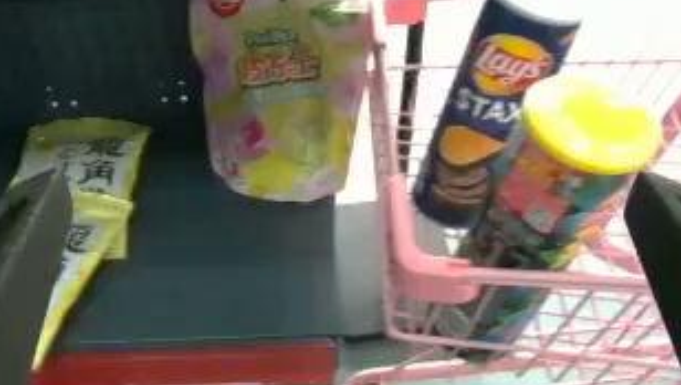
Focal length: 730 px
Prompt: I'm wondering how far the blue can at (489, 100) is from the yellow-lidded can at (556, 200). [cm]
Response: approx 13.9 cm

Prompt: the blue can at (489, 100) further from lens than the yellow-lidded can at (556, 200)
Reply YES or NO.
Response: YES

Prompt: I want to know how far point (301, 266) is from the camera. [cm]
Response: It's about 68.1 cm away.

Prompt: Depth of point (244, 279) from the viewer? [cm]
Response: Close to 66.9 cm.

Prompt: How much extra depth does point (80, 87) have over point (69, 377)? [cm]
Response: About 14.3 cm further away.

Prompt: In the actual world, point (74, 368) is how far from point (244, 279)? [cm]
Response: Roughly 16.9 cm.

